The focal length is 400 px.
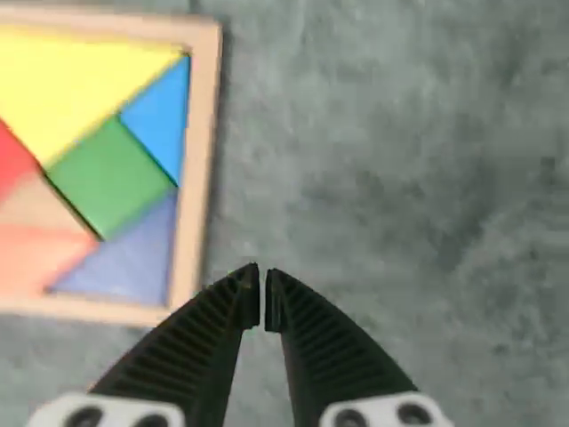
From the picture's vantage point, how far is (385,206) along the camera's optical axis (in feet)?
0.53

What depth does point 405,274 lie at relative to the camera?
16.5 centimetres

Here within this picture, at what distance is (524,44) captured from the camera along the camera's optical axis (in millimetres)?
153

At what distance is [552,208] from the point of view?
0.526 ft

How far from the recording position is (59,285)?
16.1 cm

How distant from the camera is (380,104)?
157mm

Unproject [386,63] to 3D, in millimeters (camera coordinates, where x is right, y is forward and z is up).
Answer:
(36, 155, 58)

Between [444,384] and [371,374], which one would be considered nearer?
[371,374]

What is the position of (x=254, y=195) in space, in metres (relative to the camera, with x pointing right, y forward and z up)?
(-0.015, 0.163, 0.008)

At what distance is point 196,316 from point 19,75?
0.394 feet

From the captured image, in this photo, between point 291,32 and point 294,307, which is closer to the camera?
point 294,307

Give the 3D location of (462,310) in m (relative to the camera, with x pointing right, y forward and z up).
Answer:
(0.070, 0.166, -0.040)

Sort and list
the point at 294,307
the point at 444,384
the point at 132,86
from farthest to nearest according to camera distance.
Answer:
1. the point at 444,384
2. the point at 132,86
3. the point at 294,307

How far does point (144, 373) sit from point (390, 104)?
0.13m

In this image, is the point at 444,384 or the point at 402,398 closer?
the point at 402,398

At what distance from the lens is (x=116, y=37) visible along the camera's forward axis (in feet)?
0.48

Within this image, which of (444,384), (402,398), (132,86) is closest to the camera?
(402,398)

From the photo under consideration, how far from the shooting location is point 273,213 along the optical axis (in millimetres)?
164

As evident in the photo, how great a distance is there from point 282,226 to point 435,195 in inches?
2.47

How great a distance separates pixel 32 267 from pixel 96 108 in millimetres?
68

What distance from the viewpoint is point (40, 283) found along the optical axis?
0.16m

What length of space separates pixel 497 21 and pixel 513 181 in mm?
61
